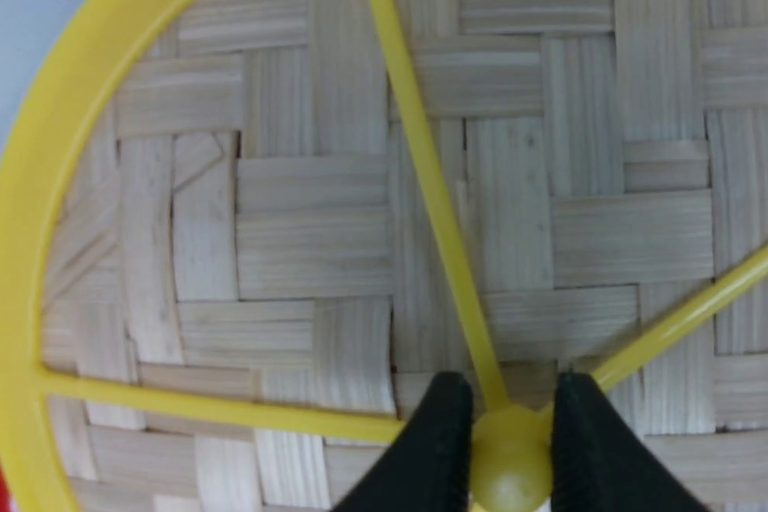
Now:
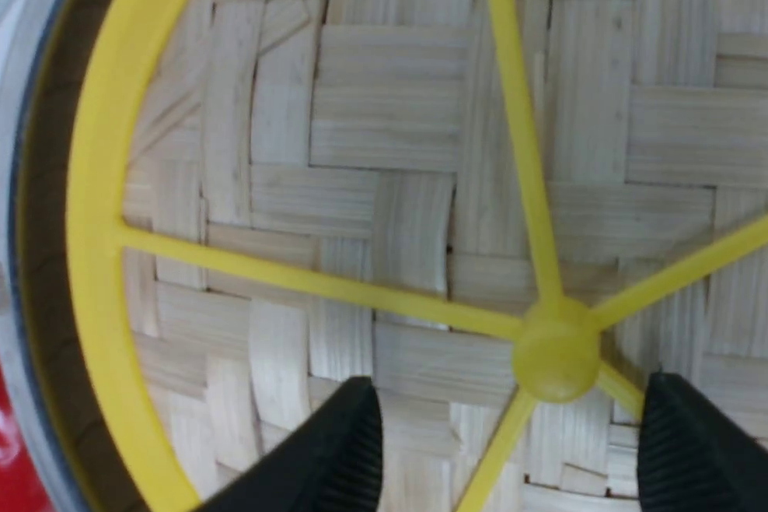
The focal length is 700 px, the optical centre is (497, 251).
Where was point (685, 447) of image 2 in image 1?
on the gripper
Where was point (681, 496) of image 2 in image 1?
on the gripper
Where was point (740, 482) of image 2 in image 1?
on the gripper
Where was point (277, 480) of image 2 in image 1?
on the gripper
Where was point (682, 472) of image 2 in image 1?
on the gripper
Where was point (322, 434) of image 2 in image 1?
on the gripper
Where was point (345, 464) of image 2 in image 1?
on the gripper
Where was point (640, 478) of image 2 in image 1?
on the gripper
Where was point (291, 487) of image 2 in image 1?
on the gripper
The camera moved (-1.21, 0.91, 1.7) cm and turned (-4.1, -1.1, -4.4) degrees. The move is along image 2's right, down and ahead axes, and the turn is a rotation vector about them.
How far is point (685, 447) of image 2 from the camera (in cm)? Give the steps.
In image 1: it moves with the camera, so can't triangulate
Estimated depth: about 9.6 cm
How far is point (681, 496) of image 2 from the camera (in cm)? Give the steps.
In image 1: it moves with the camera, so can't triangulate
Estimated depth: about 9.8 cm
